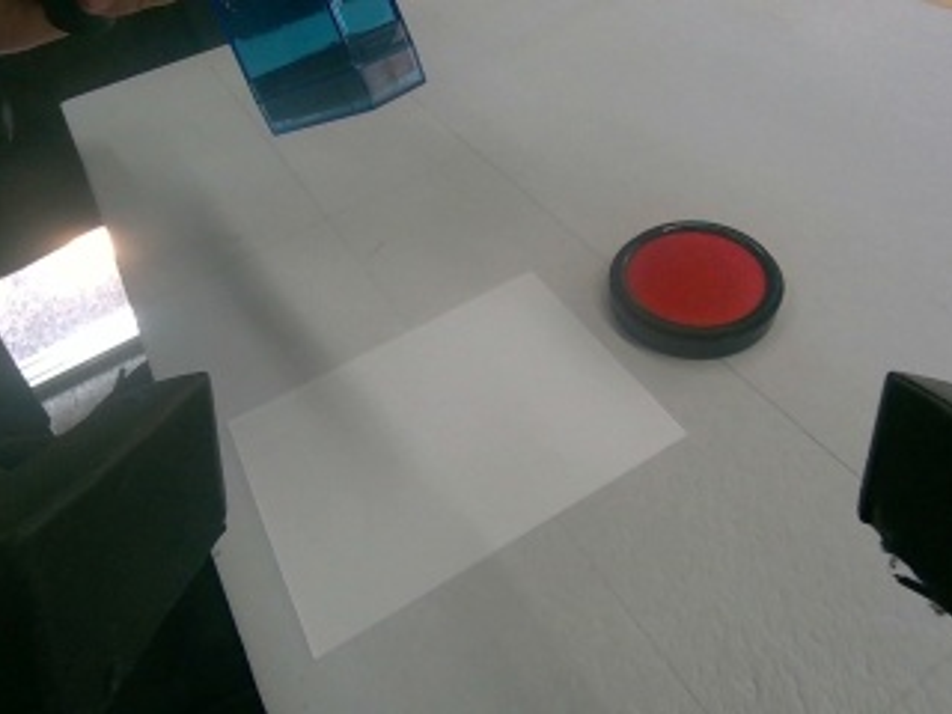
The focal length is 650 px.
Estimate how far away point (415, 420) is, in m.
0.254
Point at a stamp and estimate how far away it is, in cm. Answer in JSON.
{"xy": [319, 55], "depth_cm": 16.0}
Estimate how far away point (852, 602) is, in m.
0.193
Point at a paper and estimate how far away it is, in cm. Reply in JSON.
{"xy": [447, 438], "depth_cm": 24.7}
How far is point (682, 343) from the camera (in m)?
0.250
